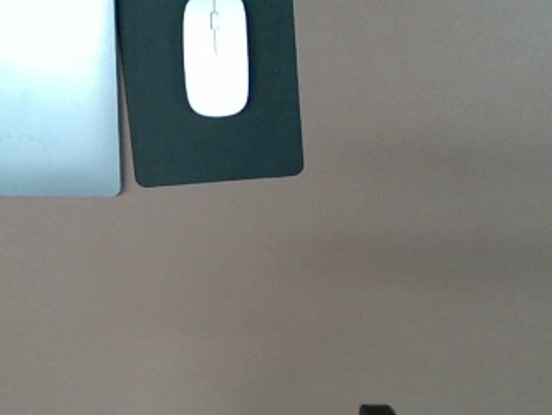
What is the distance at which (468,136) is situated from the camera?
62.4 cm

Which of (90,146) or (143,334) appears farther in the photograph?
(143,334)

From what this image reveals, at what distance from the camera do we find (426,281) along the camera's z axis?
653 millimetres

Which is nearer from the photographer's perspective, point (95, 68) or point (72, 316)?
point (95, 68)

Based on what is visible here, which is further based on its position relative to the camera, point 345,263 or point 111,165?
point 345,263

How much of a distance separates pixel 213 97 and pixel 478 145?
25.4 cm

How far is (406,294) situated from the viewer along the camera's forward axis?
655 mm

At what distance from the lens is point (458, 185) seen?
0.634 meters

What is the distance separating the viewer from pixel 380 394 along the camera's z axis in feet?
2.221

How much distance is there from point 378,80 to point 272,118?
4.11 inches

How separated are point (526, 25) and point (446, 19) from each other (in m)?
0.072

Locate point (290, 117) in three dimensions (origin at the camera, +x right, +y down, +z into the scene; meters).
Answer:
(0.013, -0.086, 0.613)

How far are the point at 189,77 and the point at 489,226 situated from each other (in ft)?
1.055

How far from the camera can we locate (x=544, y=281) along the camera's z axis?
658mm

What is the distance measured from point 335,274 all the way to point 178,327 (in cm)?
16.8

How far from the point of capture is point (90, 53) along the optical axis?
58.1 centimetres

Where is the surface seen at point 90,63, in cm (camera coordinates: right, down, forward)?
(-17.4, -13.4, 58.3)

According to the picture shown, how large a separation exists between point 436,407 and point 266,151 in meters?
0.318

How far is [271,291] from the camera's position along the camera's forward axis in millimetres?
649

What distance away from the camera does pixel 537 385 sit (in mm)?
681

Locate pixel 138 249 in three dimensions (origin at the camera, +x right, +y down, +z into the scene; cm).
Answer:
(-13.8, 4.2, 63.4)
